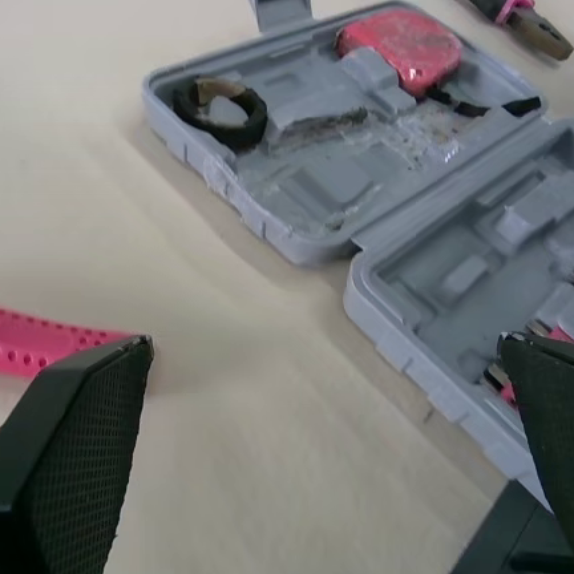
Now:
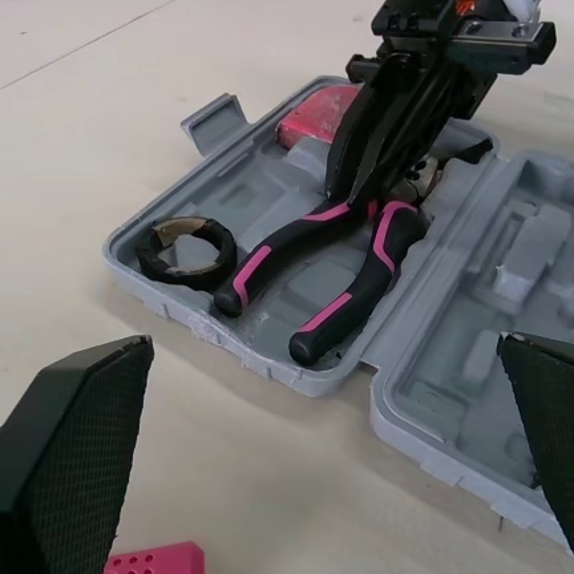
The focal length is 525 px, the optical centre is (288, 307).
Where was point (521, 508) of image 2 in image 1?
[454, 397]
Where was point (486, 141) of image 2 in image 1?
[536, 99]
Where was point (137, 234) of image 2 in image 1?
[178, 80]
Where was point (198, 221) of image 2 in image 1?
[239, 87]
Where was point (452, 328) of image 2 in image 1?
[444, 246]
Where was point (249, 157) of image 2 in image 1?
[304, 50]
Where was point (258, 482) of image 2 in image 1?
[223, 318]
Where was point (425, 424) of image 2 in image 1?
[390, 303]
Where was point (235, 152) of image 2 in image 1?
[293, 39]
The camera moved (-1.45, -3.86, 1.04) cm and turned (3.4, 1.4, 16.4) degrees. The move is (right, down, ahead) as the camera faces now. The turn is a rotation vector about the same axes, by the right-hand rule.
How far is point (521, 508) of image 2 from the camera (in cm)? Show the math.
Same point in image 1: (454, 397)
Lens distortion: small
Corrected for the turn = (454, 397) rotated by (-3.4, -1.4, -16.4) degrees = (465, 379)
Parallax in y = 379 - 508 = -129 px
Pixels from centre = 379 - 307 = 72 px
Depth = (focal length * move down - pixels from centre * move ahead) / parallax = (525 * (-3.86) - 72 * 1.04) / (-129) = (-2026.5 - 74.88) / (-129) = -2101.38 / (-129) = 16.3 cm
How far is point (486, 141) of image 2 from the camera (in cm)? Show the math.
Same point in image 1: (536, 99)
Lens distortion: small
Corrected for the turn = (536, 99) rotated by (-3.4, -1.4, -16.4) degrees = (453, 79)
Parallax in y = 79 - 141 = -62 px
Pixels from centre = 79 - 307 = -228 px
Depth = (focal length * move down - pixels from centre * move ahead) / parallax = (525 * (-3.86) - (-228) * 1.04) / (-62) = (-2026.5 - (-237.12)) / (-62) = -1789.38 / (-62) = 28.9 cm
